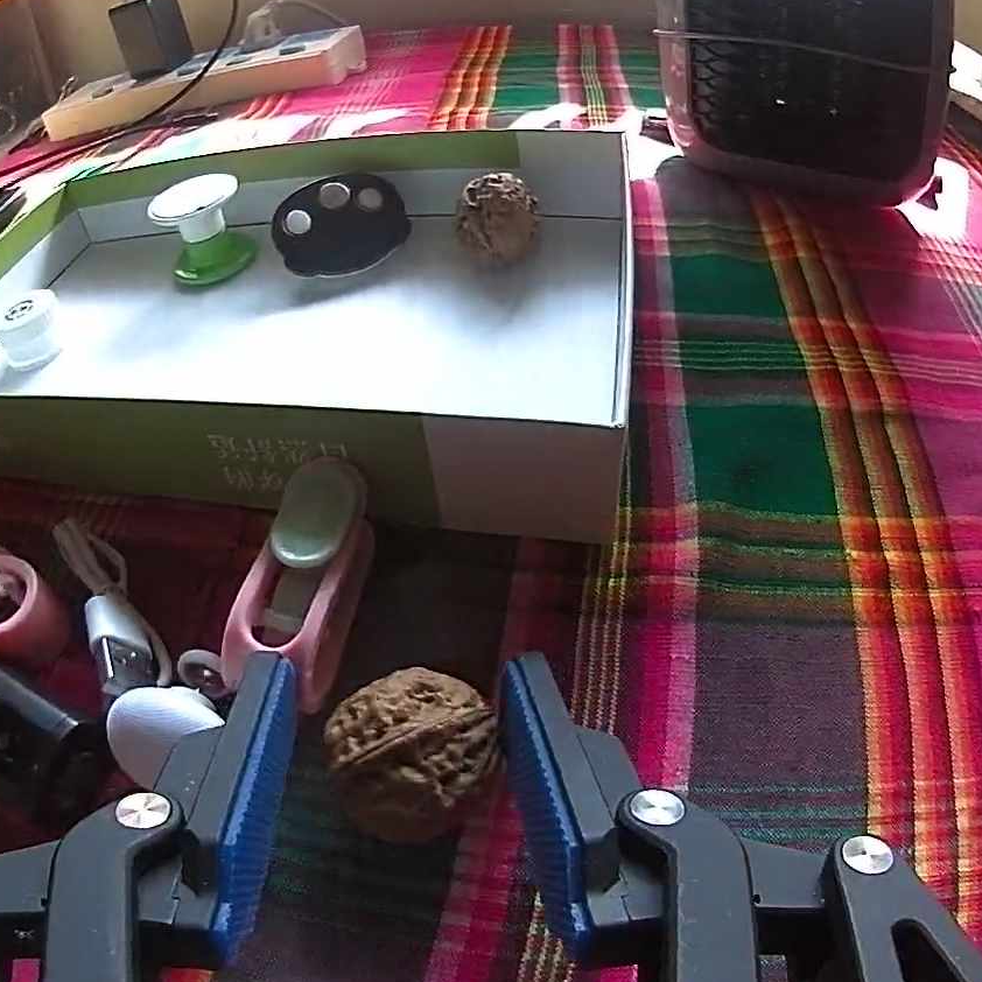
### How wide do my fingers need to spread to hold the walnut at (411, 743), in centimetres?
~2.9 centimetres

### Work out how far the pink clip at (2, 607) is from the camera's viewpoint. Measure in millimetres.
~155 millimetres

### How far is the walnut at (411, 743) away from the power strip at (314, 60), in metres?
~0.428 metres

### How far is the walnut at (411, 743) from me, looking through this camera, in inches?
~4.3 inches

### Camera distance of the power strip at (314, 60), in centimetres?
~39.6 centimetres

